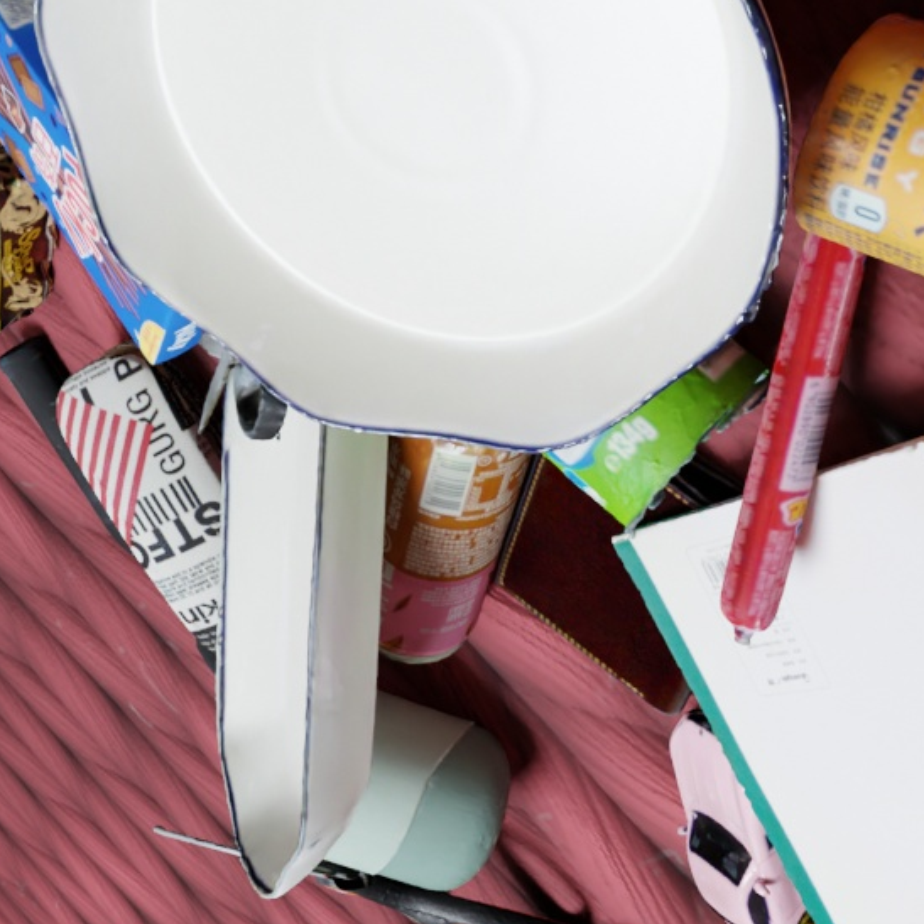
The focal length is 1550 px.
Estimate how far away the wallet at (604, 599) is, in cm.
59.1
